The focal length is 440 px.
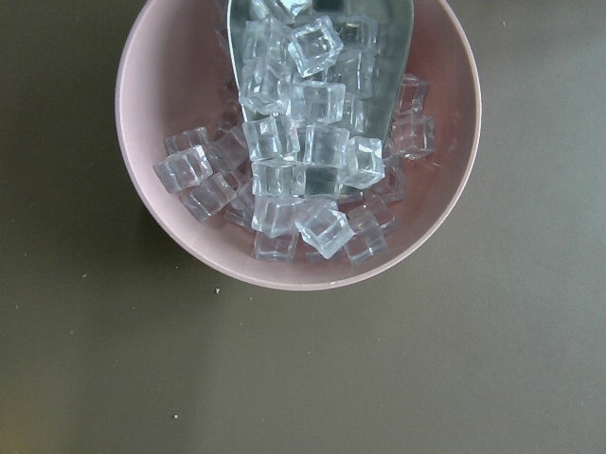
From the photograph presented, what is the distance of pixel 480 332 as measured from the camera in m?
0.34

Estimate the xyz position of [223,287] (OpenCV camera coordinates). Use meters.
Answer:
(-0.060, 0.047, 0.333)

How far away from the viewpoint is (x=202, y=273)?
1.088ft

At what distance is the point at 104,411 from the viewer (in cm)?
32.8

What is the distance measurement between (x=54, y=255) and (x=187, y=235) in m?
0.14

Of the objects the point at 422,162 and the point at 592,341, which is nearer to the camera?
the point at 422,162

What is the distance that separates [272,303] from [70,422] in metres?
0.17

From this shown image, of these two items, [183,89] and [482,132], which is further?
[482,132]

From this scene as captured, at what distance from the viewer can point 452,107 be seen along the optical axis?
0.927ft

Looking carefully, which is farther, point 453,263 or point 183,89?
point 453,263

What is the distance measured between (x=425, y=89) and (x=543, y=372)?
0.796ft

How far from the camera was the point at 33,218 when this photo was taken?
1.061ft

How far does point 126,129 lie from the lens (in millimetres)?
243

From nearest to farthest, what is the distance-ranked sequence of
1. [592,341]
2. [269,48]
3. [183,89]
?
[269,48]
[183,89]
[592,341]

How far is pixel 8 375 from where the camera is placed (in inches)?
12.71

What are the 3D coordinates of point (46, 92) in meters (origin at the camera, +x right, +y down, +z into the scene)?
(-0.190, -0.099, 0.324)

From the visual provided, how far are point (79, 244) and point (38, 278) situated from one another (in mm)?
39

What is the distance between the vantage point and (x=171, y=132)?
0.28 meters

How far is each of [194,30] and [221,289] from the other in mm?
181

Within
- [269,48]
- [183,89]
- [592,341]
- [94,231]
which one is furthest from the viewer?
[592,341]

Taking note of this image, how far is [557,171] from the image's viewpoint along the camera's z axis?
348 mm

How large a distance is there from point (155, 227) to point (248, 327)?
10.4cm

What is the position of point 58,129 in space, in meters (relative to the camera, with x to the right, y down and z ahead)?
(-0.182, -0.072, 0.324)
